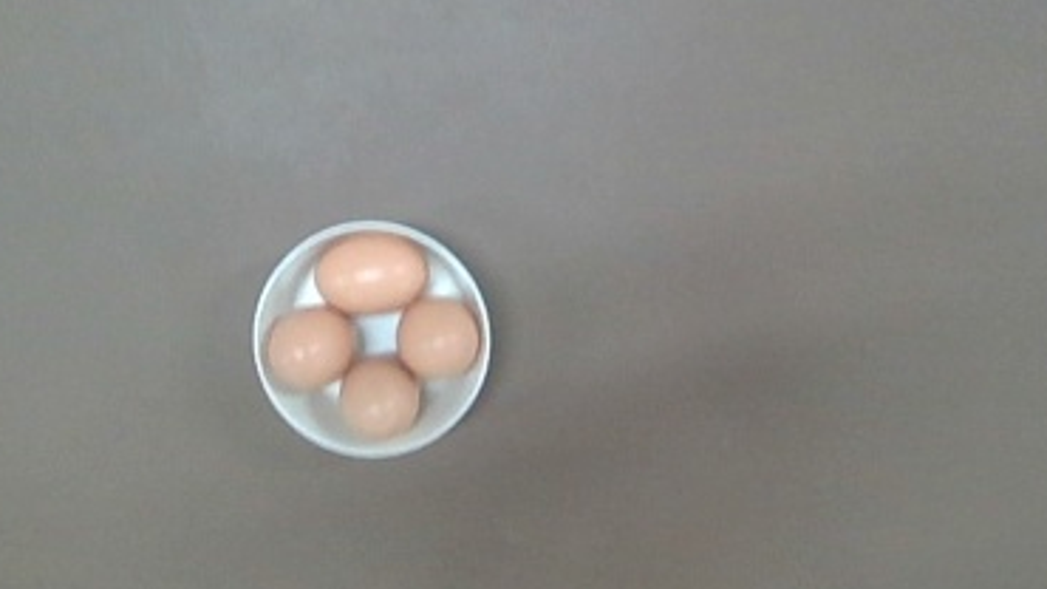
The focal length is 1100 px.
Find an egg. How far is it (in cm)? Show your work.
Location: (372, 273)
Endpoints: (315, 273), (425, 273)
Span in pixels = 425 - 315 = 110 px
Actual span ≈ 5.6 cm
Distance from the camera = focal length × actual span / span in pixels = 1100 × 5.6 / 110 = 56.0 cm
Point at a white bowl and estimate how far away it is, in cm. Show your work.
Location: (448, 400)
Endpoints: (287, 255), (456, 423)
Span in pixels = √((456 - 287)² + (423 - 255)²) = 238 px
Actual span ≈ 12.2 cm
Distance from the camera = focal length × actual span / span in pixels = 1100 × 12.2 / 238 = 56.4 cm
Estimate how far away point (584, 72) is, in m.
0.58
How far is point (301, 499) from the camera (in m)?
0.61
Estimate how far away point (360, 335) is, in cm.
58.5
